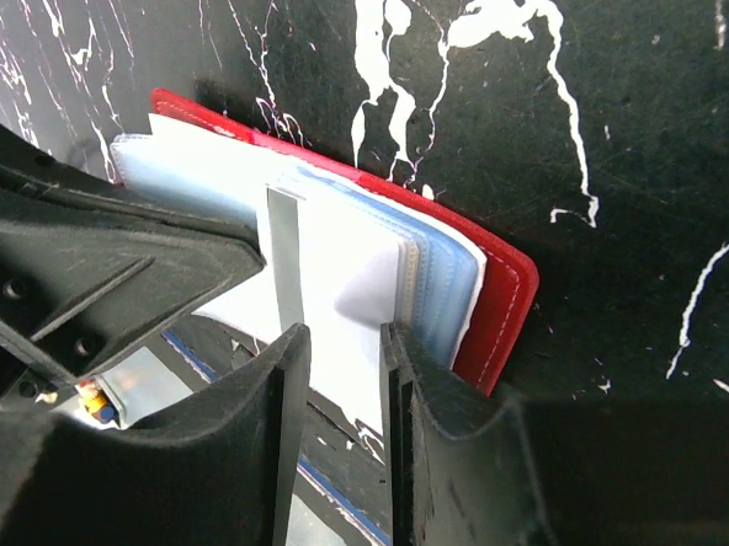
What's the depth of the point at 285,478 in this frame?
Roughly 99 millimeters

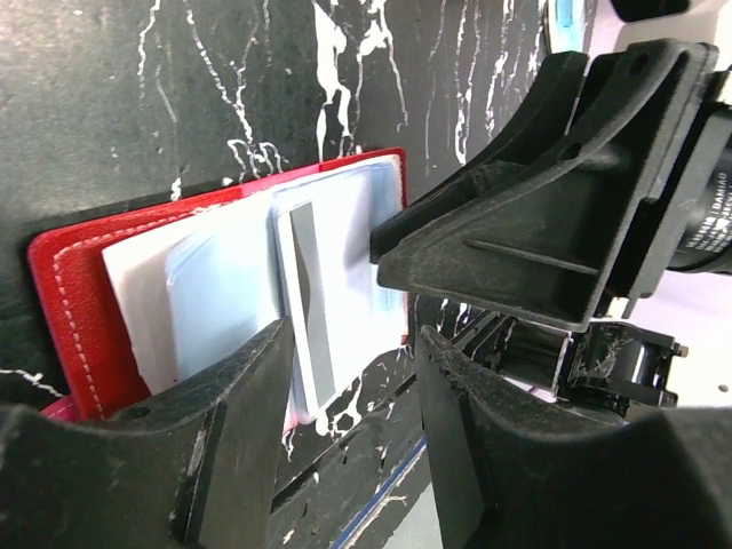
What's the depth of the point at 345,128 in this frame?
Roughly 182 millimeters

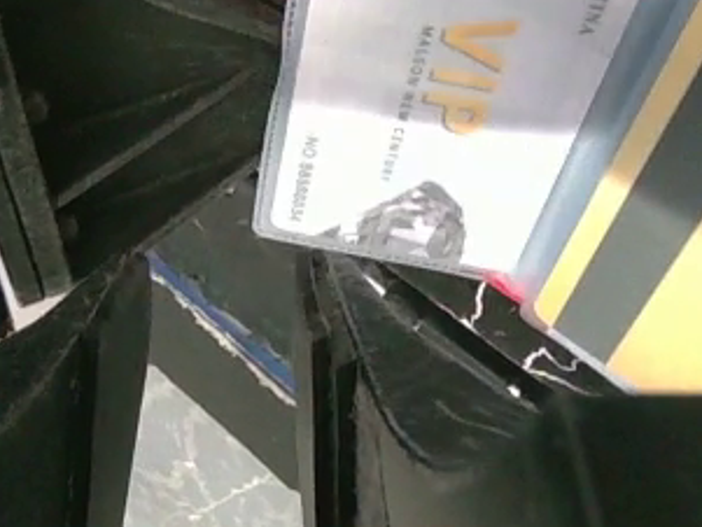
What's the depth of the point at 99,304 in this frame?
Roughly 111 millimeters

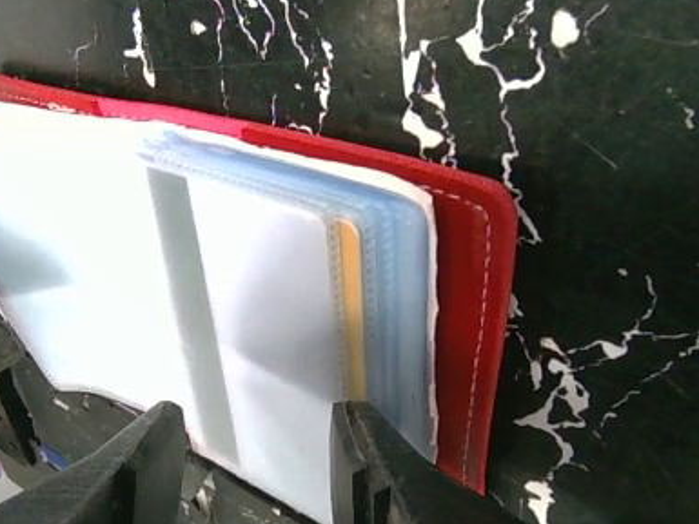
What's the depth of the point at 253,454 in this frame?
Roughly 182 millimeters

